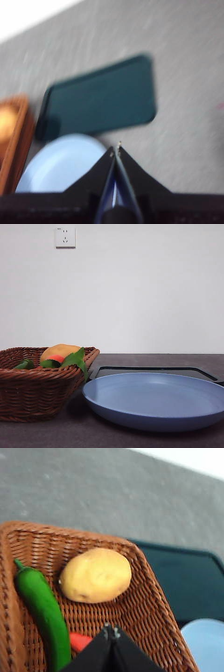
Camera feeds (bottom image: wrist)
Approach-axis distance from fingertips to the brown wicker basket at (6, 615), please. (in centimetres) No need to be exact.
13

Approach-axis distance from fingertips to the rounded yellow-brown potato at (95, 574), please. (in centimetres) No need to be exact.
21

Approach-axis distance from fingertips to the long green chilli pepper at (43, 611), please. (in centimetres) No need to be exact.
17

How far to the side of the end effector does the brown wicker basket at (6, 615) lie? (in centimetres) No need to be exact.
9 left

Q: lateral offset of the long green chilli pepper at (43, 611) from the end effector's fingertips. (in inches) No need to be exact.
3 left

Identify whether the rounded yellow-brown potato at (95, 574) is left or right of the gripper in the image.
left

